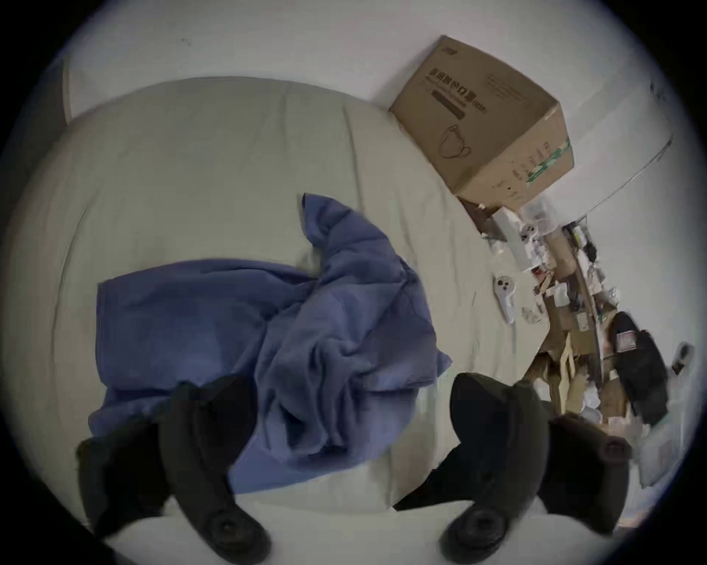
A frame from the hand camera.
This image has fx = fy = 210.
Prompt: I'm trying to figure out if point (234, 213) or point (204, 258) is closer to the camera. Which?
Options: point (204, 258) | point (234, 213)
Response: point (204, 258)

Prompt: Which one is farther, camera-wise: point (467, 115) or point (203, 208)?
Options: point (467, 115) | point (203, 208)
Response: point (467, 115)

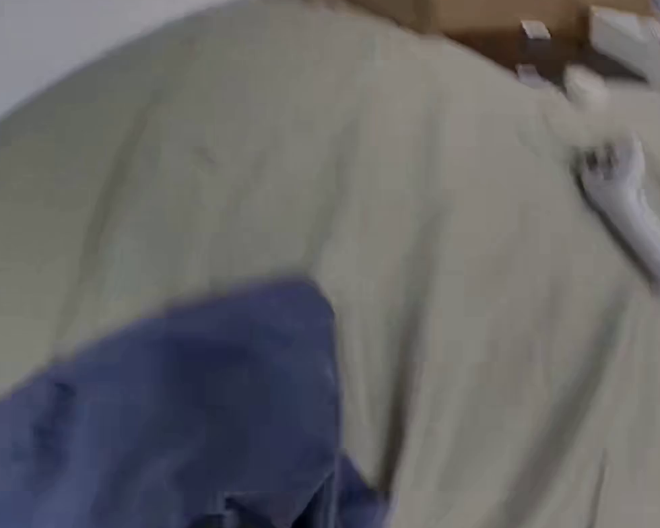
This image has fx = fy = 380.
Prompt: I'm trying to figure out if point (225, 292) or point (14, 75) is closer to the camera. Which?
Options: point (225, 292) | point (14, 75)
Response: point (225, 292)

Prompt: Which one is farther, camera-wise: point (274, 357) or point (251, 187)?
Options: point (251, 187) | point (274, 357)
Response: point (251, 187)

